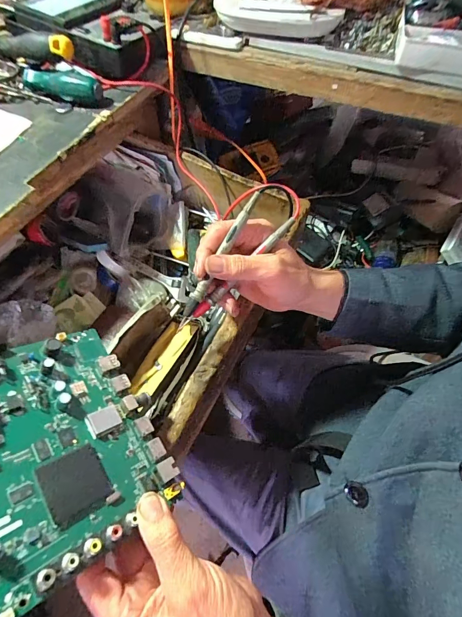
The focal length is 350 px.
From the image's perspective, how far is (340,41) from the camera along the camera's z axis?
447 mm

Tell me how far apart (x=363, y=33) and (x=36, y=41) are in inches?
15.65

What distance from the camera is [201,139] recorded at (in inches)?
24.41

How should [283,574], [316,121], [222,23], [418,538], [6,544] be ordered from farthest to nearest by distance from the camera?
[316,121]
[222,23]
[283,574]
[418,538]
[6,544]

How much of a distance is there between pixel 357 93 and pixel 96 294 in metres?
0.424

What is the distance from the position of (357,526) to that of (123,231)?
17.12 inches

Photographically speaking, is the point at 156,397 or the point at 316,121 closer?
the point at 156,397

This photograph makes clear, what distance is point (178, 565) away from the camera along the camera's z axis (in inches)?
8.74

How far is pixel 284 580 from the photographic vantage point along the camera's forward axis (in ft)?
1.362

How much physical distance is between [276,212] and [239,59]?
206 mm

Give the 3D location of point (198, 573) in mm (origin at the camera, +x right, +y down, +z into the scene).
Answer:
(-21, 167, 223)

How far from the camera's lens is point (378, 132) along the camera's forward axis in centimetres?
79.6

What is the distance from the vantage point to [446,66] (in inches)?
15.70

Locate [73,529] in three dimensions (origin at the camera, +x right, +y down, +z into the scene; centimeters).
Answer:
(-10.5, 14.7, 23.6)

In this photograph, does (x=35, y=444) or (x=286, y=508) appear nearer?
(x=35, y=444)

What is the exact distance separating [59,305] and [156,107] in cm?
31.0

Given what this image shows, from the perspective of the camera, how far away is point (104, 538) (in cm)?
23.2

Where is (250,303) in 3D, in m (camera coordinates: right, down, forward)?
(0.021, -0.006, 0.389)

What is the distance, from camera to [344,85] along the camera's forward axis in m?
0.440

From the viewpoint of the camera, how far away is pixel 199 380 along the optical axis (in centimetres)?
34.8

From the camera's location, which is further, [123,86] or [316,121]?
[316,121]

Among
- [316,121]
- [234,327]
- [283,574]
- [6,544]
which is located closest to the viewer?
[6,544]

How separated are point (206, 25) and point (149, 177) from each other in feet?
0.744
